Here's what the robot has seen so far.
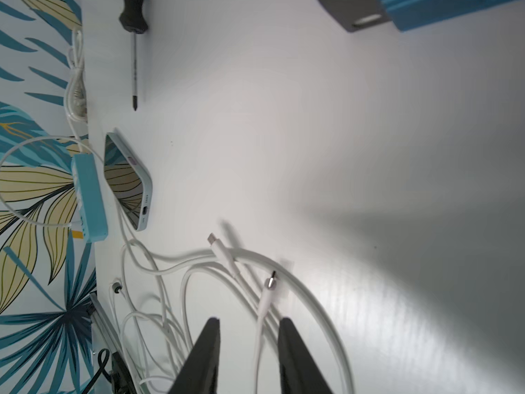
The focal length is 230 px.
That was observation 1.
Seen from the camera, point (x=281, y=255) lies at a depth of 15.2 cm.
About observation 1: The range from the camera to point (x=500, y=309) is 8.9 cm.
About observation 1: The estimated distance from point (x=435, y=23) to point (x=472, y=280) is 9.1 cm.
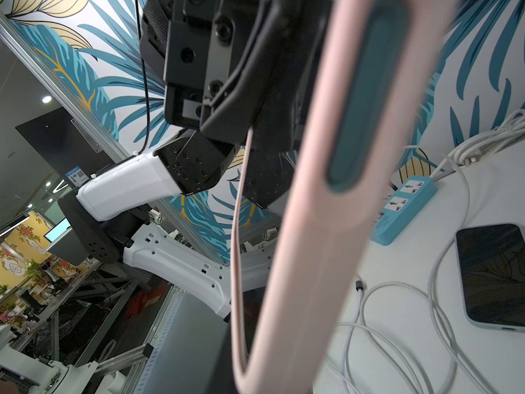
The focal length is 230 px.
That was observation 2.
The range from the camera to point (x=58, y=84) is 56.4 cm.
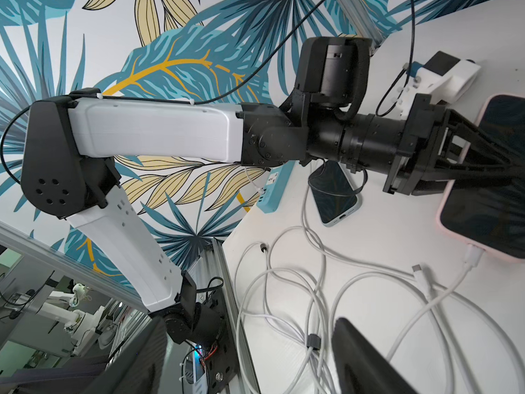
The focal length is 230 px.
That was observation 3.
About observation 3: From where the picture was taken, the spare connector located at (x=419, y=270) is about 27.3 cm away.
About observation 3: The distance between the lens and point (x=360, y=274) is 32.8 cm.
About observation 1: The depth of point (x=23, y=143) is 43.2 cm.
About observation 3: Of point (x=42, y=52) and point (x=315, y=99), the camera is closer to point (x=315, y=99).
